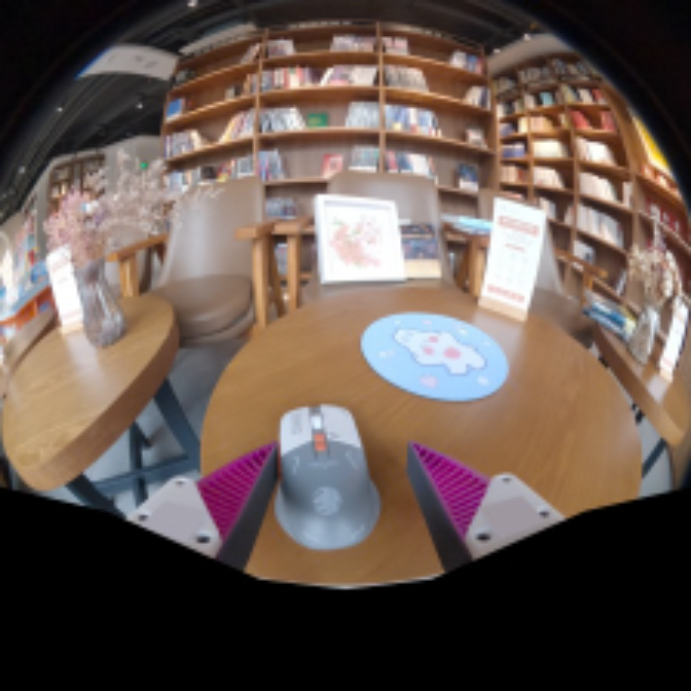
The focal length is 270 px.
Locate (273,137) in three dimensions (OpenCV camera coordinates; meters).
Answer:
(-0.514, -1.460, 1.426)

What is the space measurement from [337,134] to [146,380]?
6.334 feet

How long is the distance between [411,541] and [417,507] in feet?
0.10

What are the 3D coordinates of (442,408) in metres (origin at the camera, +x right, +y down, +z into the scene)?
(0.098, 0.065, 0.255)

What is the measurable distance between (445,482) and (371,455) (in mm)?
113

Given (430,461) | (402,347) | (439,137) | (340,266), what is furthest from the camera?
(439,137)

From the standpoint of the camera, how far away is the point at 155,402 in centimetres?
47.5

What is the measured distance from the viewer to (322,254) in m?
0.78

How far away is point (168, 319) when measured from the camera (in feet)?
1.34

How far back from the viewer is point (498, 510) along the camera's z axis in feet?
0.24

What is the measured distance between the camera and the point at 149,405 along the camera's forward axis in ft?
2.88

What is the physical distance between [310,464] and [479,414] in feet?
0.59

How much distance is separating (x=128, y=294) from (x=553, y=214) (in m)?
3.49

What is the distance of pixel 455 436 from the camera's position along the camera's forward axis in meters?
0.22

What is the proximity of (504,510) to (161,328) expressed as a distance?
0.49 meters

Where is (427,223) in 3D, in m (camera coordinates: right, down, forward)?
(0.311, -0.462, 0.930)

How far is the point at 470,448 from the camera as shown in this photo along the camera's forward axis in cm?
21.0

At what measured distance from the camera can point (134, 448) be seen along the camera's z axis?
0.58 m

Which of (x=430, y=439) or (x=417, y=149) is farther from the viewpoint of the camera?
(x=417, y=149)

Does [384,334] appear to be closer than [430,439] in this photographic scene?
No

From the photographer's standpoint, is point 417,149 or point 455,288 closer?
point 455,288

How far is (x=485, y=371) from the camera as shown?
30.2 cm

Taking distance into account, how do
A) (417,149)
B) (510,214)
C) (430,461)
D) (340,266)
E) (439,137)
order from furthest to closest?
1. (417,149)
2. (439,137)
3. (340,266)
4. (510,214)
5. (430,461)
